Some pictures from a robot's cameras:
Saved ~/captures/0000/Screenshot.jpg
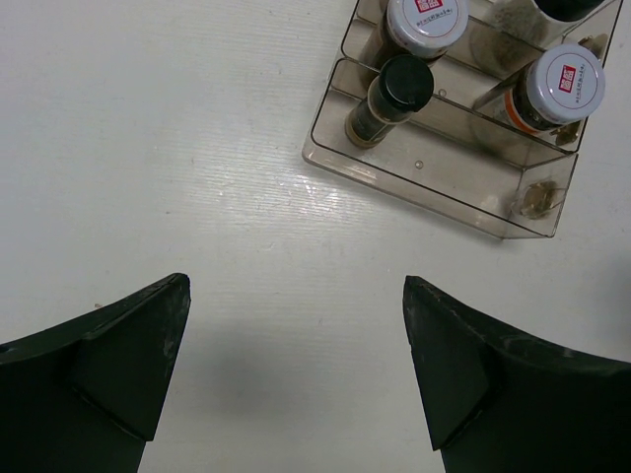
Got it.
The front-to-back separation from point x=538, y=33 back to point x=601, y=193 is 8.1 cm.
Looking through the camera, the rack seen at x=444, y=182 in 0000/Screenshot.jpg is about 38.9 cm away.
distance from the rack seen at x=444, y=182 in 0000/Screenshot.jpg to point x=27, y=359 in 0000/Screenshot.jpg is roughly 38.0 cm
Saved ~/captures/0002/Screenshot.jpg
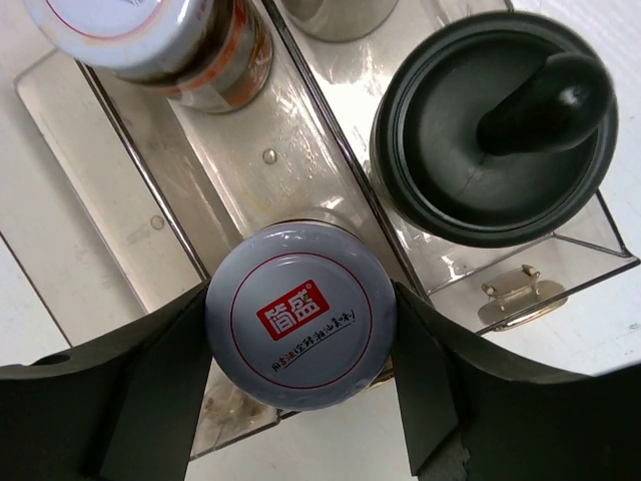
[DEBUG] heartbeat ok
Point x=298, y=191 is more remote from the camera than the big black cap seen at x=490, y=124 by 13.1 cm.
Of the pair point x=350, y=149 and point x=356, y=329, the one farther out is point x=350, y=149.
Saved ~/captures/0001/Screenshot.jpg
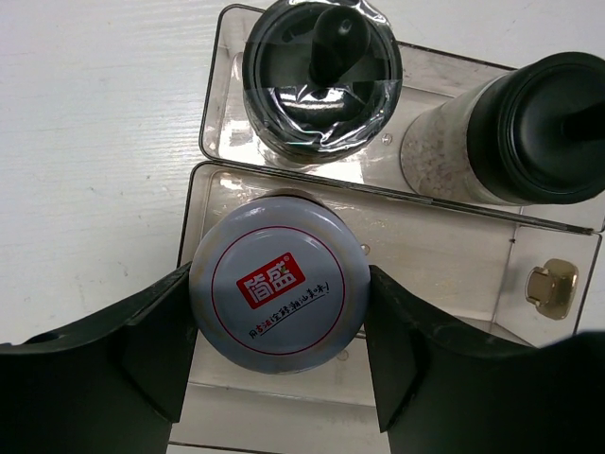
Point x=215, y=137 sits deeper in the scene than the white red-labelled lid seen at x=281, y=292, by 12.6 cm.
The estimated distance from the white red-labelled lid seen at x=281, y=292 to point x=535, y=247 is 23.8 cm.
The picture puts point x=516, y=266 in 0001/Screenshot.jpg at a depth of 27.3 cm.
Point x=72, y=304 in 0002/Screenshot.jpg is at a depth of 24.9 cm.
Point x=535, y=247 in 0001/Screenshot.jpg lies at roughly 27.3 cm from the camera.
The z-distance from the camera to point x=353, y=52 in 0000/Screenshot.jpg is 38.0 cm.
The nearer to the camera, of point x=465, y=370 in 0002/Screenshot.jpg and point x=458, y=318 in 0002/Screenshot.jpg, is point x=465, y=370 in 0002/Screenshot.jpg.
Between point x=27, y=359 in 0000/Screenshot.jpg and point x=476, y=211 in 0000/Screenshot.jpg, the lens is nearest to point x=27, y=359 in 0000/Screenshot.jpg.
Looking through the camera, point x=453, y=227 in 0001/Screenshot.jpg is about 26.6 cm away.
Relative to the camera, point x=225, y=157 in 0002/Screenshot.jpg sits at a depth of 22.2 cm.
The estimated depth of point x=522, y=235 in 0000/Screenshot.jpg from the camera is 36.3 cm.
